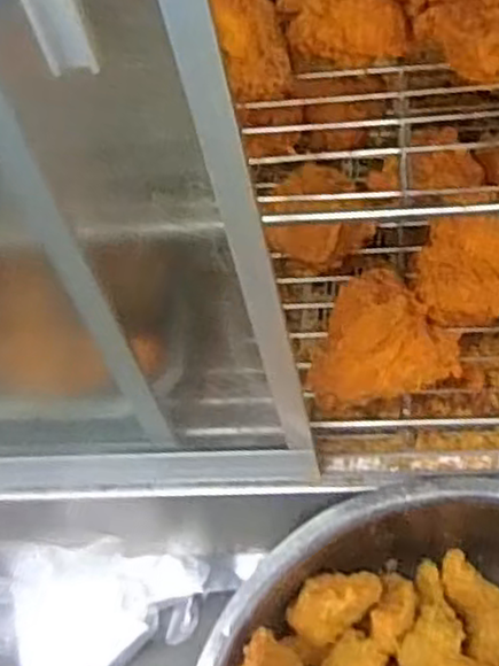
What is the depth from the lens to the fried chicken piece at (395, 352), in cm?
55.3
